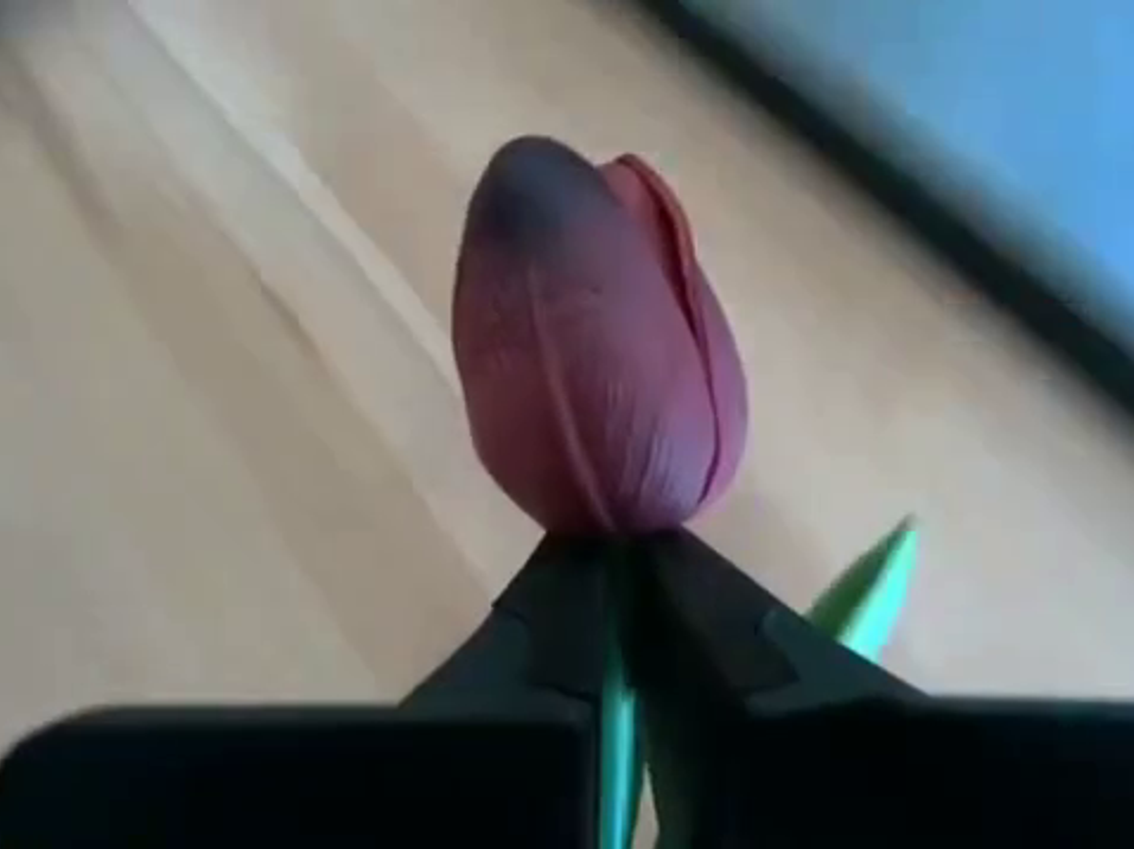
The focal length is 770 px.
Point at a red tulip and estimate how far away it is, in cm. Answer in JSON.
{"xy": [596, 345], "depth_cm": 9.0}
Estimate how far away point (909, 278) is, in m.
0.266
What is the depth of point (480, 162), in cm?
31.1
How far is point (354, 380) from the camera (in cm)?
29.1
